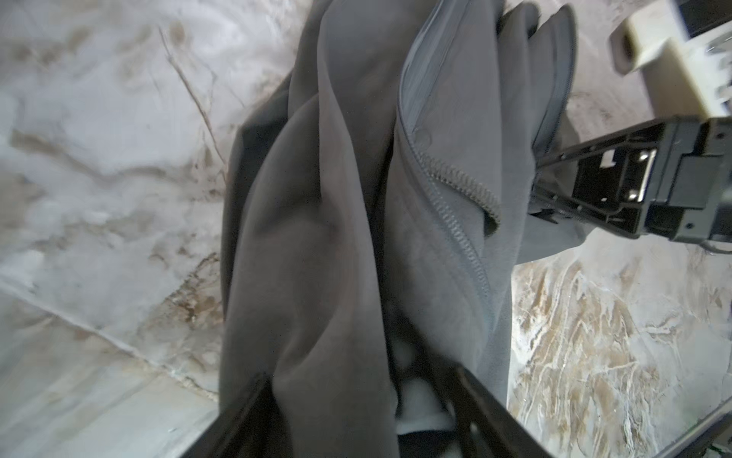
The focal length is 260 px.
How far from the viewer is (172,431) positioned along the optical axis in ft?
0.48

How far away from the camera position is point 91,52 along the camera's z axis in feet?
0.49

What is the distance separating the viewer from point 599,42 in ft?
1.11

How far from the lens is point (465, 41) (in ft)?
0.47

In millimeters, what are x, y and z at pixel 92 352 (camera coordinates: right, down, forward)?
(-145, 55, 137)

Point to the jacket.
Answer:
[317,237]

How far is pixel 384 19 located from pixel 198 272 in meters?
0.19

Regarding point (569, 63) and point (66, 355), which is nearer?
point (66, 355)

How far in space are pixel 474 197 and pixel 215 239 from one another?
6.01 inches

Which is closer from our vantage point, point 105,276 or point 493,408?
point 493,408

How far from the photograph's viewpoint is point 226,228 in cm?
14.6

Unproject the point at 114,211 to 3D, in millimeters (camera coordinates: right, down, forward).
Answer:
(-142, -16, 147)

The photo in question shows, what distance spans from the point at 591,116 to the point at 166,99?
44.4 centimetres

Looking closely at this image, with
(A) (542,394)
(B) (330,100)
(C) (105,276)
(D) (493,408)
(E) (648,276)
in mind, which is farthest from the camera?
(E) (648,276)

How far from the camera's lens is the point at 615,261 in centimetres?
30.2

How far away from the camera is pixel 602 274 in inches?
11.50

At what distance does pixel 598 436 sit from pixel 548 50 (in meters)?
0.35

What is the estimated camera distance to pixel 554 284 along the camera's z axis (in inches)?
10.37
